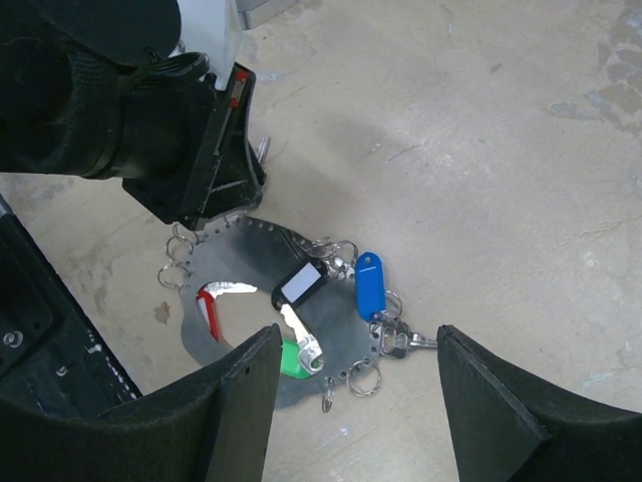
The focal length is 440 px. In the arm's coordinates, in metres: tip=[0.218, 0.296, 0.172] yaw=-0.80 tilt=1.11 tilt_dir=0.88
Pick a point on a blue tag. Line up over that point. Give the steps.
Blue tag: pixel (370, 293)
Spot straight below the gripper: (409, 350)
Error right in the image ≈ -0.025 m
Error up in the image ≈ 0.038 m
Image right, in the arm's axes = (cos(yaw), sin(yaw)) = (cos(-0.80), sin(-0.80)) = (0.697, -0.717)
Image up, in the arm's axes = (-sin(yaw), cos(yaw)) = (0.717, 0.697)
Move = error right × image right + error up × image up = -0.025 × (0.697, -0.717) + 0.038 × (0.717, 0.697) = (0.010, 0.044) m
Goal = tip + move = (0.218, 0.296) + (0.010, 0.044) = (0.228, 0.340) m
Distance to move = √(0.010² + 0.044²) = 0.045 m
Lined up to begin with (within 0.02 m)? 0.045 ≥ 0.02, so no
